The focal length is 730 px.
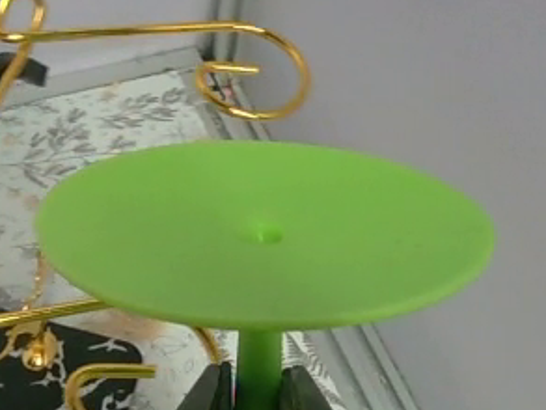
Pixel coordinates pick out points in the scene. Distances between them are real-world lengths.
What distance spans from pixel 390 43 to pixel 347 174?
39.0 centimetres

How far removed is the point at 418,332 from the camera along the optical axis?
0.574 meters

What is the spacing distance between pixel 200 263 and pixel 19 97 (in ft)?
1.943

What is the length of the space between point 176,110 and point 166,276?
0.577 meters

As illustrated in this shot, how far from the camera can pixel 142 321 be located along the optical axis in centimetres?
54.4

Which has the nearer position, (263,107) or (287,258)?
(287,258)

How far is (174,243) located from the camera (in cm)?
11.2

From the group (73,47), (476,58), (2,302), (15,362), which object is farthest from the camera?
(73,47)

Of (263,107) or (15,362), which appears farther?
(263,107)

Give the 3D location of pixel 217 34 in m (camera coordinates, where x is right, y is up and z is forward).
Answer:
(-0.053, 0.159, 0.711)

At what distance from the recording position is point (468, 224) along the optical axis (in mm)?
121

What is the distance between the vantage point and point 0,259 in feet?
1.819

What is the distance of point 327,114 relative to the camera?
2.027ft

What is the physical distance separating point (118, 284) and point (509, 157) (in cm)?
36.6

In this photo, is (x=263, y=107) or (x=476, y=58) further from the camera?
(x=263, y=107)

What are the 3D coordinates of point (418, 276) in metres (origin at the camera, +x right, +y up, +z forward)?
(0.021, -0.011, 0.106)

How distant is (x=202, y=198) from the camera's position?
12.5cm

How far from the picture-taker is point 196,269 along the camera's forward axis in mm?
106

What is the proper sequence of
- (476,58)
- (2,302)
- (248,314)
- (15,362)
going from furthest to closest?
(2,302)
(15,362)
(476,58)
(248,314)

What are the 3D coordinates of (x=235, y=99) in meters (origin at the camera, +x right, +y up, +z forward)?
(-0.037, 0.101, 0.728)

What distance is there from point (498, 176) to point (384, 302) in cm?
36.4

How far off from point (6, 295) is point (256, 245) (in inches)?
18.61

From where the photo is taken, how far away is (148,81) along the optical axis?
26.86 inches
